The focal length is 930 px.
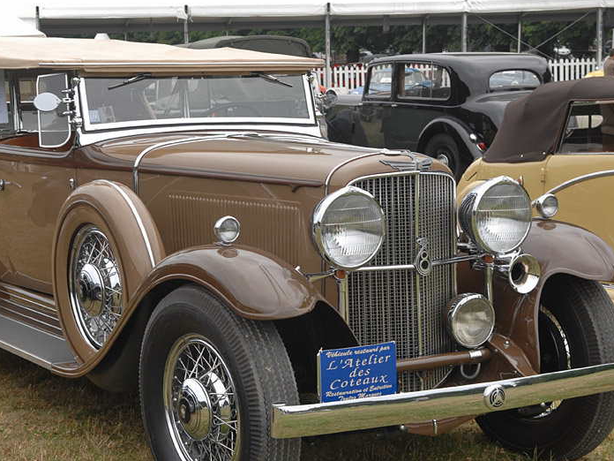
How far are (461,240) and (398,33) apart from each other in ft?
117

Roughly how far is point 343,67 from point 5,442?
17801 mm

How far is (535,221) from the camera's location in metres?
4.06

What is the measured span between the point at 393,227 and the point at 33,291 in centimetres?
225

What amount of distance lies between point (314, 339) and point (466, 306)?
59 centimetres

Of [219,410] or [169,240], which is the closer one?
[219,410]

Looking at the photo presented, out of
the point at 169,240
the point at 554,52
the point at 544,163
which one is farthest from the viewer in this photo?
the point at 554,52

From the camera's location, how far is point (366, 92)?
12087mm

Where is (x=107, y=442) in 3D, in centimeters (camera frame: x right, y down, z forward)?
(-89, 94, 405)

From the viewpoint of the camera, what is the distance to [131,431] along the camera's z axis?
4.20m

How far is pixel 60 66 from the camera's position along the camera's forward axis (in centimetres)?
425

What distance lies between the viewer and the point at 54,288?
423 cm

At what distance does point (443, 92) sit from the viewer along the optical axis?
36.0 ft

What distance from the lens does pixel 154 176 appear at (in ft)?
13.1

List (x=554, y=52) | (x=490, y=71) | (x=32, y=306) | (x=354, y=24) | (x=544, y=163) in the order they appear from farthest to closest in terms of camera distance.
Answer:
(x=554, y=52) → (x=354, y=24) → (x=490, y=71) → (x=544, y=163) → (x=32, y=306)

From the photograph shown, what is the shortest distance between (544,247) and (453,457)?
3.13ft

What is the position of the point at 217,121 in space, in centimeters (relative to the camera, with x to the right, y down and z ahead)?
(-45, -55, 464)

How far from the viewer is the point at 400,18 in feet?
75.9

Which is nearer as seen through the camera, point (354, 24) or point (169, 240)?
point (169, 240)

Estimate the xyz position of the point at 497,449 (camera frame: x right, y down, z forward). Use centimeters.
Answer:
(82, 94, 404)

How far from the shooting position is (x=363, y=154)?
3.59m

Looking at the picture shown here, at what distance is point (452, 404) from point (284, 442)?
1.89 ft

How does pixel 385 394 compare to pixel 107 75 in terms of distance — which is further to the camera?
pixel 107 75
